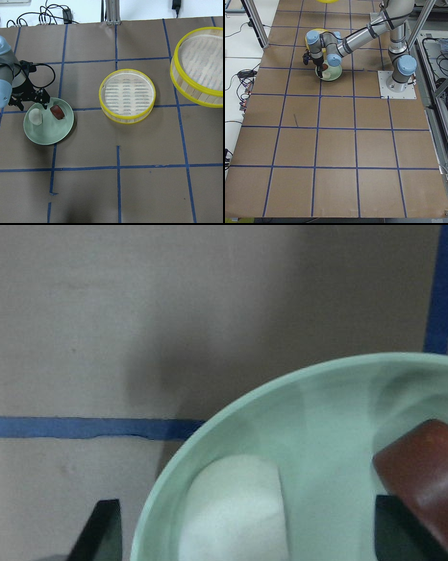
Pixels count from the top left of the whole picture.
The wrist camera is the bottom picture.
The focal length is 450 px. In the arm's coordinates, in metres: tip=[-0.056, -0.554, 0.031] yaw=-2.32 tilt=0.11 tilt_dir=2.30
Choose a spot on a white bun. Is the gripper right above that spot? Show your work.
White bun: at (232, 524)
Spot straight below the gripper: (244, 513)
Offset right in the image ≈ -0.005 m
Offset up in the image ≈ -0.002 m
Image right, in the arm's axes = (cos(yaw), sin(yaw)) = (cos(-2.32), sin(-2.32)) = (-0.681, -0.732)
Image up, in the arm's axes = (-sin(yaw), cos(yaw)) = (0.732, -0.681)
Move = offset right × image right + offset up × image up = -0.005 × (-0.681, -0.732) + (-0.002) × (0.732, -0.681) = (0.002, 0.005) m
Target = tip + move = (-0.056, -0.554) + (0.002, 0.005) = (-0.054, -0.549) m
Distance to move = √(0.002² + 0.005²) = 0.005 m
Lined up (within 0.02 m)? 0.005 < 0.02, so yes
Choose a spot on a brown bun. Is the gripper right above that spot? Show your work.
Brown bun: at (443, 481)
Spot straight below the gripper: (244, 513)
Offset right in the image ≈ 0.072 m
Offset up in the image ≈ 0.009 m
Image right, in the arm's axes = (cos(yaw), sin(yaw)) = (cos(-2.32), sin(-2.32)) = (-0.681, -0.732)
Image up, in the arm's axes = (-sin(yaw), cos(yaw)) = (0.732, -0.681)
Move = offset right × image right + offset up × image up = 0.072 × (-0.681, -0.732) + 0.009 × (0.732, -0.681) = (-0.042, -0.059) m
Target = tip + move = (-0.056, -0.554) + (-0.042, -0.059) = (-0.098, -0.613) m
Distance to move = √((-0.042)² + (-0.059)²) = 0.072 m
Lined up (within 0.02 m)? 0.072 ≥ 0.02, so no
